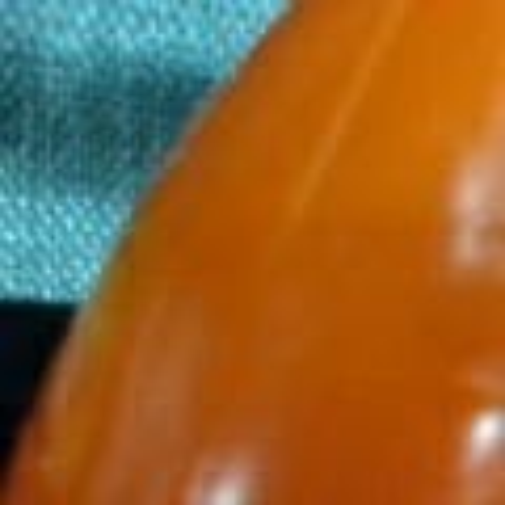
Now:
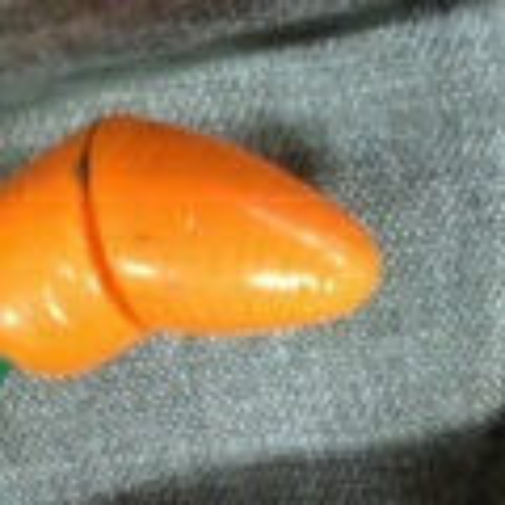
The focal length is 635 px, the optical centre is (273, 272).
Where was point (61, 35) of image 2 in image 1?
out of view
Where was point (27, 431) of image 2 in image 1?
out of view
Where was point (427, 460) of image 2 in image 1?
out of view
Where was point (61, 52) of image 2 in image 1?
out of view
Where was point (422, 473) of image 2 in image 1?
out of view
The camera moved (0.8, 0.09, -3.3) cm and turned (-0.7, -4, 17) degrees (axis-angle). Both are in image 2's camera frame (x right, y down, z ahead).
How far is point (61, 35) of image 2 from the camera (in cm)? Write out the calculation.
Match in image 1: out of view, so can't triangulate
Depth ≈ 11.0 cm
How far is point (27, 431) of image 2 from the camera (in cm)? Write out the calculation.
Match in image 1: out of view, so can't triangulate
Depth ≈ 13.1 cm
